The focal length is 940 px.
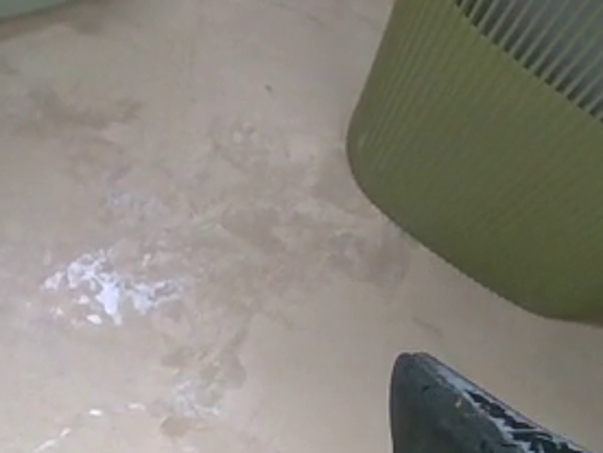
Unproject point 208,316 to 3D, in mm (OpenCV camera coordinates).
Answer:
(-55, 51, 540)

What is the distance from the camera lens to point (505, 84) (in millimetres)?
423

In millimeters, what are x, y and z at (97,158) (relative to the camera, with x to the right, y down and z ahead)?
(-126, -41, 563)

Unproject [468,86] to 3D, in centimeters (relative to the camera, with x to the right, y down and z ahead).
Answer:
(7.4, -6.4, 44.1)

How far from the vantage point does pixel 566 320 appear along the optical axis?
585mm

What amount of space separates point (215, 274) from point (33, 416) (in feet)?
0.43

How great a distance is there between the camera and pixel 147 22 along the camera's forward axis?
1.990 ft

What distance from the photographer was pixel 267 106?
1.971 ft

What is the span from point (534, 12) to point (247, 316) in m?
0.25

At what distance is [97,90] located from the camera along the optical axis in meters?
0.58

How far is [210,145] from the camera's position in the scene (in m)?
0.58

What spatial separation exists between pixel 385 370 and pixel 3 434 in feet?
0.71

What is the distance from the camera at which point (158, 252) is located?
0.55m

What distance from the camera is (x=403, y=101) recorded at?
0.50 metres

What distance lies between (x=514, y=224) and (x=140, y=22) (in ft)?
0.89

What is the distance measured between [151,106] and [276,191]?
95 millimetres

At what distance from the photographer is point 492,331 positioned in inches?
22.55
